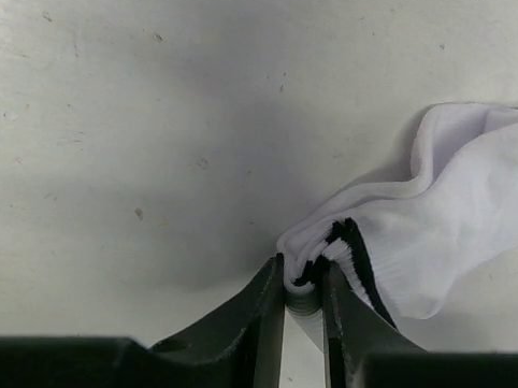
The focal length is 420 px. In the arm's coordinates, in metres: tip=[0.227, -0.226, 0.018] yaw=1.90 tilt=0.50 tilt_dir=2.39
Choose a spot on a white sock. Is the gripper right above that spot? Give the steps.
White sock: at (506, 178)
Where the gripper would land: (297, 256)
Gap right in the image ≈ 0.098 m
Gap up in the image ≈ 0.009 m
Image right, in the arm's axes = (cos(yaw), sin(yaw)) = (cos(1.90), sin(1.90)) = (-0.323, 0.946)
Image up, in the arm's axes = (-sin(yaw), cos(yaw)) = (-0.946, -0.323)
Move = gap right × image right + gap up × image up = 0.098 × (-0.323, 0.946) + 0.009 × (-0.946, -0.323) = (-0.040, 0.090) m
New position = tip + move = (0.227, -0.226) + (-0.040, 0.090) = (0.187, -0.136) m
Length of the move = √((-0.040)² + 0.090²) = 0.098 m
Lined up (within 0.02 m)? 0.098 ≥ 0.02, so no
